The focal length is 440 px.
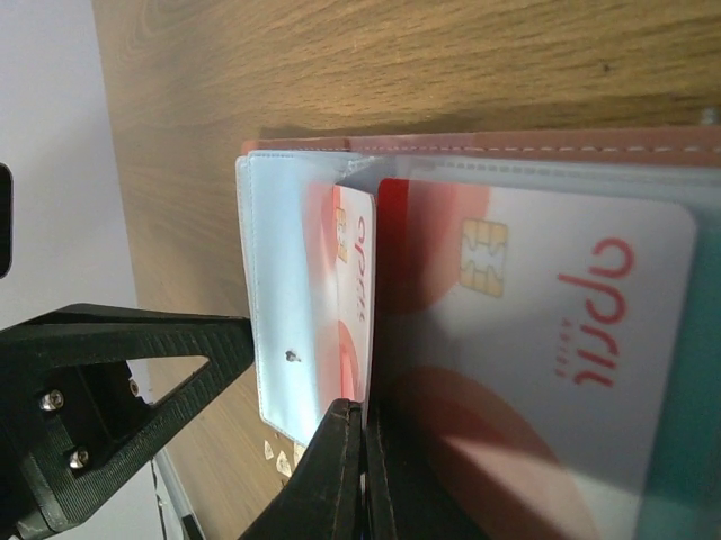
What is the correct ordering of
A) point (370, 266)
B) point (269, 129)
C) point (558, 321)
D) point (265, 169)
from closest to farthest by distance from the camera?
point (558, 321), point (370, 266), point (265, 169), point (269, 129)

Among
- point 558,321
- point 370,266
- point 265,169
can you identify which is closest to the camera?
point 558,321

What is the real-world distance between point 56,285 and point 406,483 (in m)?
0.566

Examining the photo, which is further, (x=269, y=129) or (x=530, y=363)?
(x=269, y=129)

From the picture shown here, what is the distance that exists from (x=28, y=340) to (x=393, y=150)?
0.407 ft

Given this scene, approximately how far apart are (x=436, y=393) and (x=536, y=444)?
0.074 ft

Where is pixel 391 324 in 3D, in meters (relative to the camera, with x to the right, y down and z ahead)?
(0.006, 0.011, 0.096)

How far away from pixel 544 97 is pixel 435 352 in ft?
0.159

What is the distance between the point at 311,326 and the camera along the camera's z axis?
0.128m

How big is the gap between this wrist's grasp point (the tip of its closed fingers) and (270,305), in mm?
59

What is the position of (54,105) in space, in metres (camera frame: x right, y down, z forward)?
(-0.327, -0.177, 0.463)

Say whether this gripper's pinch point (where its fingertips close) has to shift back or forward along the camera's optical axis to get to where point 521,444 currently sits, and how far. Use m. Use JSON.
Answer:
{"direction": "back", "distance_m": 0.023}

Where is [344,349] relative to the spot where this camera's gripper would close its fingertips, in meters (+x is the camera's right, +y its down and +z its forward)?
(-0.005, -0.013, 0.016)

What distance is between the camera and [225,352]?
0.155 m

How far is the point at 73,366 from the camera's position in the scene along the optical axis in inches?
5.82

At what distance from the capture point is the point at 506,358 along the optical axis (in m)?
0.072

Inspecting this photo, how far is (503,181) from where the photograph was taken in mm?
69

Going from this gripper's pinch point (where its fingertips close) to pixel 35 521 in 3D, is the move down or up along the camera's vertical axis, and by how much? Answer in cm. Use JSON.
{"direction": "down", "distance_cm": 4.6}

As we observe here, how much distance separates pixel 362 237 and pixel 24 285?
1.784ft

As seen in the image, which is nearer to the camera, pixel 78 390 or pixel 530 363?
pixel 530 363

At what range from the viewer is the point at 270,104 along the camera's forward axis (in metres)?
0.144

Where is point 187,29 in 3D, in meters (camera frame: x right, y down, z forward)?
(-0.081, -0.113, 0.203)

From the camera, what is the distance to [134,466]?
0.146 metres

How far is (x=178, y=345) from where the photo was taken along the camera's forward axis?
0.150 m

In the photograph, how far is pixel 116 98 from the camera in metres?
0.396

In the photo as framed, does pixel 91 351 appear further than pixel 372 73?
Yes

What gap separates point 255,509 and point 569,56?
10.01 inches
